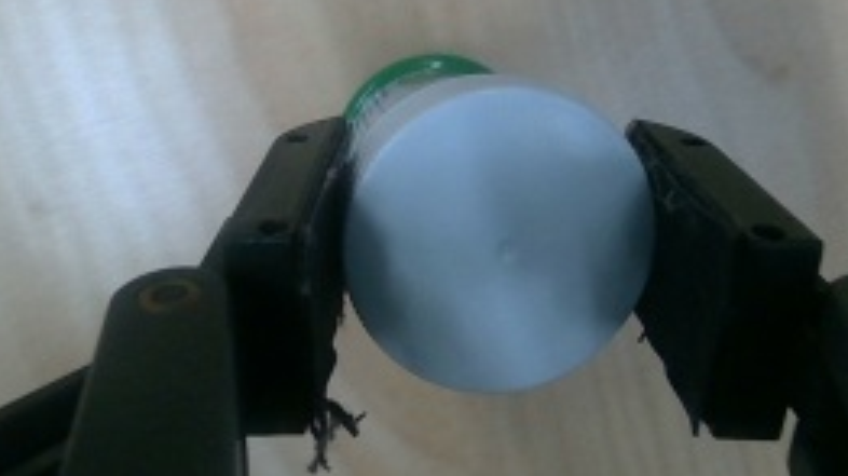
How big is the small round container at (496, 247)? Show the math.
Real size ≈ 3.9 cm
Opposite edges: (498, 76), (498, 390)
Size in pixels = 390 - 76 = 314 px
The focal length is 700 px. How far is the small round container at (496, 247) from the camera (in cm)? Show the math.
Depth = focal length * real size / size in pixels = 700 * 3.9 / 314 = 8.7 cm
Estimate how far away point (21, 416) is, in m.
0.07
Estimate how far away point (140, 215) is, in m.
0.15
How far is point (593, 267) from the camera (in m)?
0.09
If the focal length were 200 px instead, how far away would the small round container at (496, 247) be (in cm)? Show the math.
Depth = focal length * real size / size in pixels = 200 * 3.9 / 314 = 2.5 cm
